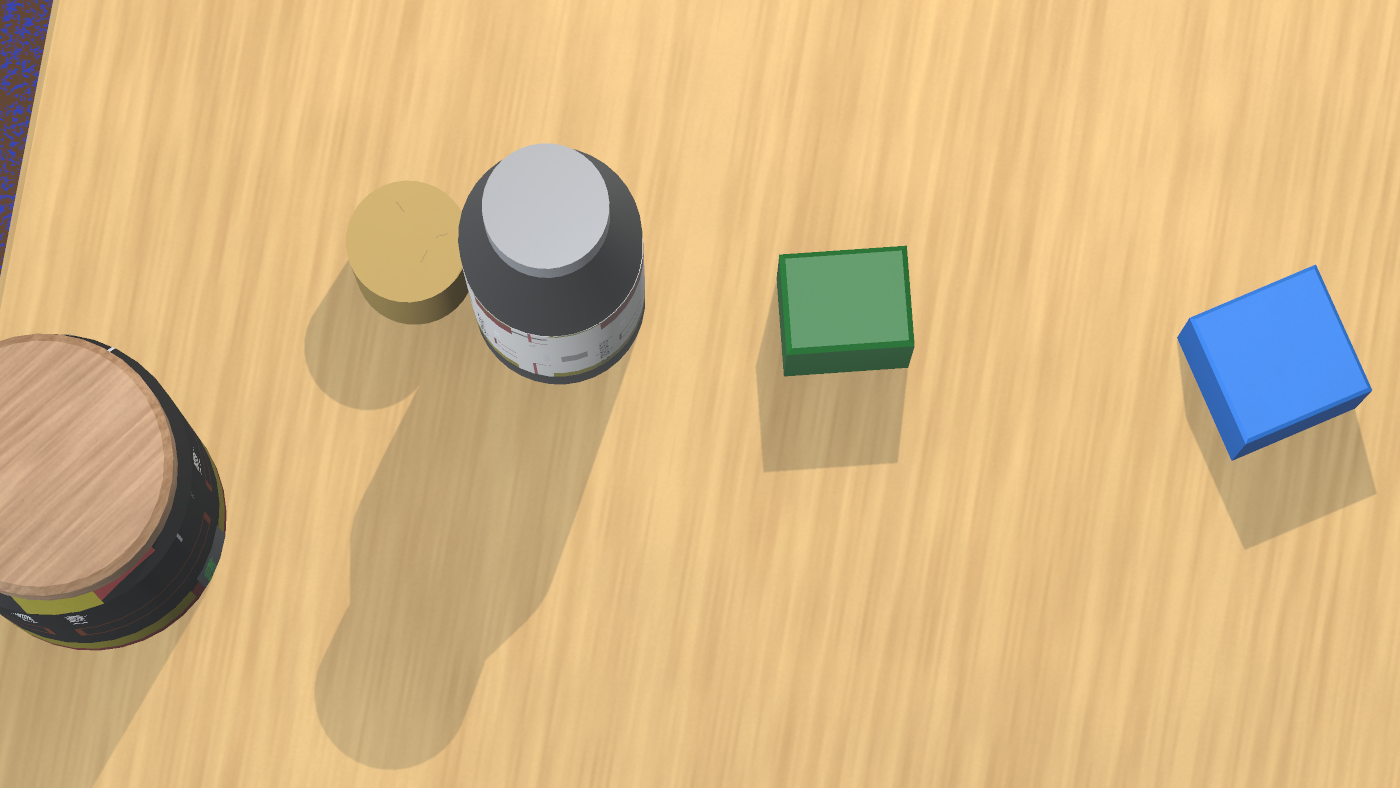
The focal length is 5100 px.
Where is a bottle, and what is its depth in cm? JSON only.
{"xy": [554, 263], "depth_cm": 119.8}
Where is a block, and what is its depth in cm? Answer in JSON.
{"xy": [1274, 362], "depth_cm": 129.9}
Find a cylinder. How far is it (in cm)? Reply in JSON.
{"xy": [407, 252], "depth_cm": 130.1}
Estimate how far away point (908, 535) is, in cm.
132.9
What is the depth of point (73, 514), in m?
1.21
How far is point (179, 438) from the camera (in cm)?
122.9
